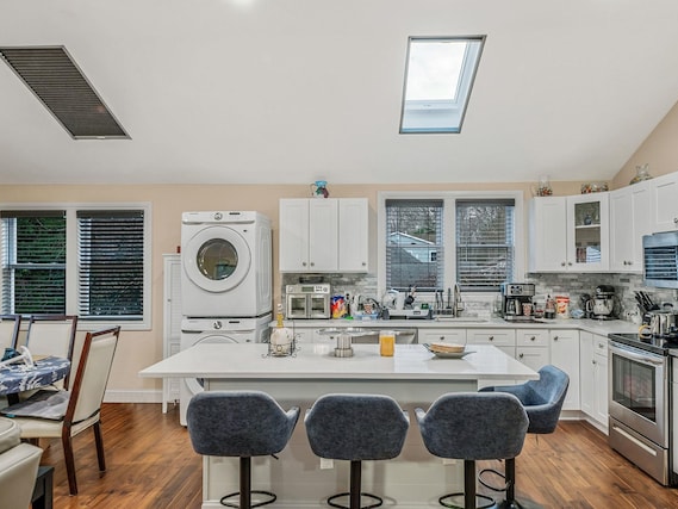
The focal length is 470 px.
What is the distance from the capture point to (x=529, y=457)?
139 inches

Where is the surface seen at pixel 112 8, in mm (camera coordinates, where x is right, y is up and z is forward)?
(-1586, 1722, 3355)

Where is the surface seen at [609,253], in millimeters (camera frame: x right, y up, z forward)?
(2585, 11, 4430)

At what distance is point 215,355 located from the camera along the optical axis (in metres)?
2.80

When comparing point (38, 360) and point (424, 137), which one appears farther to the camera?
point (424, 137)

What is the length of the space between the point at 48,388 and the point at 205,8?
3.15 metres

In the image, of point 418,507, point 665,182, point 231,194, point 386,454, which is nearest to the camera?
point 386,454

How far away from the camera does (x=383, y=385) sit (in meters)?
2.63

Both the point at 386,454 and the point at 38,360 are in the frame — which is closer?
the point at 386,454

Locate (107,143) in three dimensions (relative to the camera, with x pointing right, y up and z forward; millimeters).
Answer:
(-2259, 1084, 4682)

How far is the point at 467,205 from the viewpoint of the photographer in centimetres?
517

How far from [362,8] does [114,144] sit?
2.82m

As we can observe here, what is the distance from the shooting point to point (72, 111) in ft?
14.2

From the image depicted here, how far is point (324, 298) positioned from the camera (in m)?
4.76

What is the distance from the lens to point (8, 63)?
3885mm

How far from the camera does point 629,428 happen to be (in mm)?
3355

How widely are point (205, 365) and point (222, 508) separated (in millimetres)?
856

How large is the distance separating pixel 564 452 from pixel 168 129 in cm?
439

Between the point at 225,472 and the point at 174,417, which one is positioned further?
the point at 174,417

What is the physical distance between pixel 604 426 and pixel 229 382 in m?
3.21

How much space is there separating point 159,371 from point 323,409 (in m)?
0.91

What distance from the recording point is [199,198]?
17.2 ft

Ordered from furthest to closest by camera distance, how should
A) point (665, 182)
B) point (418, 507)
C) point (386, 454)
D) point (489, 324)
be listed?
1. point (489, 324)
2. point (665, 182)
3. point (418, 507)
4. point (386, 454)
